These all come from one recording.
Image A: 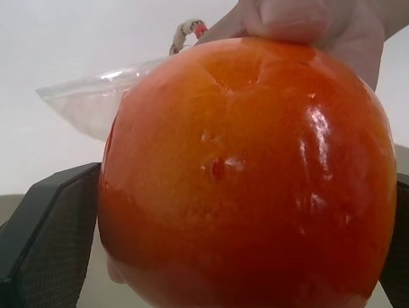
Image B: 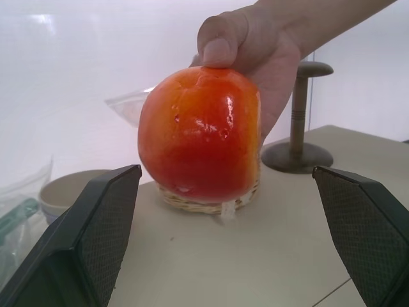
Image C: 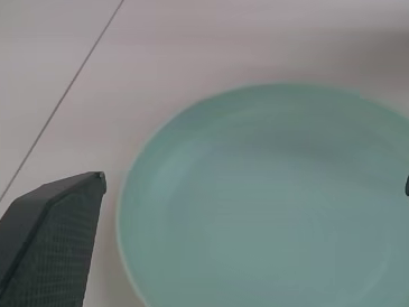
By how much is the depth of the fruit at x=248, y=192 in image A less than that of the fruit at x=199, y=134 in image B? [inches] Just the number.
1.4
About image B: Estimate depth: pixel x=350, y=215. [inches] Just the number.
3.2
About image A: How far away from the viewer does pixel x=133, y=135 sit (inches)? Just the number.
3.0
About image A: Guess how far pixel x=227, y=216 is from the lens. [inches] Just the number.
2.6
